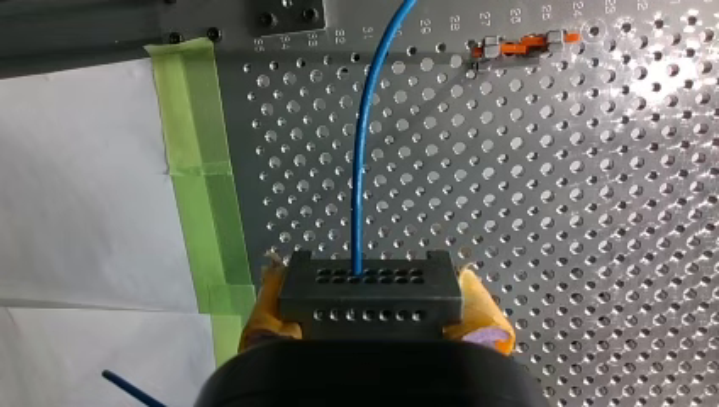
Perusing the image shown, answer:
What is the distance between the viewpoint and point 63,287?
45.1 centimetres

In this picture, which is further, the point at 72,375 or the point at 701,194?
the point at 72,375

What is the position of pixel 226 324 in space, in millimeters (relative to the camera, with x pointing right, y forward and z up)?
(-114, 432, -90)

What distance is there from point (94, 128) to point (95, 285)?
0.137m

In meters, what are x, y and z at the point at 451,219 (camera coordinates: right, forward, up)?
(0.068, 0.384, -0.001)

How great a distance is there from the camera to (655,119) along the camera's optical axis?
13.85 inches

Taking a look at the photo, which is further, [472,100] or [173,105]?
[173,105]

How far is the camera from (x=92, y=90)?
1.297 feet

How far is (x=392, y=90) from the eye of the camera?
1.199ft

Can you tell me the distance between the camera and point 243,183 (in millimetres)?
398

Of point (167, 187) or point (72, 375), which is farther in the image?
point (72, 375)

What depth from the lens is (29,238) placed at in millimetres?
443

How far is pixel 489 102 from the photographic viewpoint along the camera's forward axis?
35.9cm

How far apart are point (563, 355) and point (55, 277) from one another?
1.428 ft

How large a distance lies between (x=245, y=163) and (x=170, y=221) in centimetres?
8.1

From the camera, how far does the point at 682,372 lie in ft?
1.288

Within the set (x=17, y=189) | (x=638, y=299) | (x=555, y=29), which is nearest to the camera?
(x=555, y=29)

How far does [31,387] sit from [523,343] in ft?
1.503

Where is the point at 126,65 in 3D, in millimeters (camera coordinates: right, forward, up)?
(-177, 387, 115)

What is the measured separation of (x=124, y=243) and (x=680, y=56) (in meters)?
0.436

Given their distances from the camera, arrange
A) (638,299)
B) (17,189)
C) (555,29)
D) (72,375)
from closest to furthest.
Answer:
(555,29), (638,299), (17,189), (72,375)

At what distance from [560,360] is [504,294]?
71 mm

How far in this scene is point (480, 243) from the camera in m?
0.386
